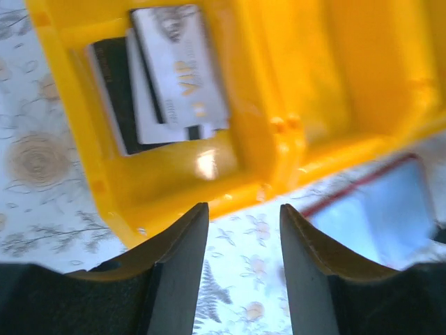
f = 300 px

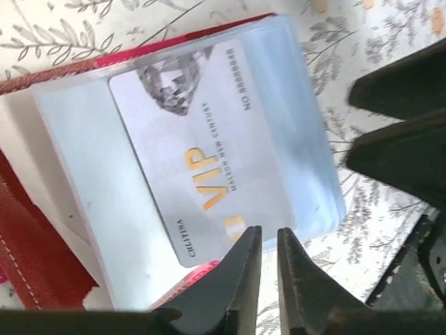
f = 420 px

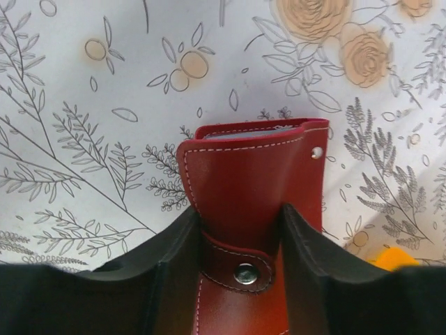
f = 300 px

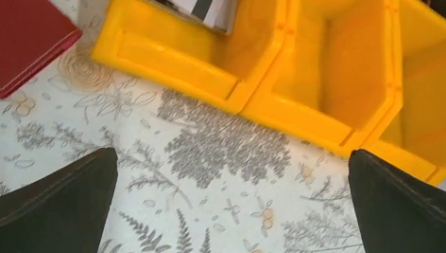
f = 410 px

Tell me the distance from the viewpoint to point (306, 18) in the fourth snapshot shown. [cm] 42.8 cm or so.
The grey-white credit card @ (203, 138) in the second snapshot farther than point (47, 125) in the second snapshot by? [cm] Roughly 4.2 cm farther from the camera.
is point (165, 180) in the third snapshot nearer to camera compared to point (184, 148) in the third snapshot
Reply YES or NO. NO
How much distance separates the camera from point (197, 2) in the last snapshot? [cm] Depth: 34.5 cm.
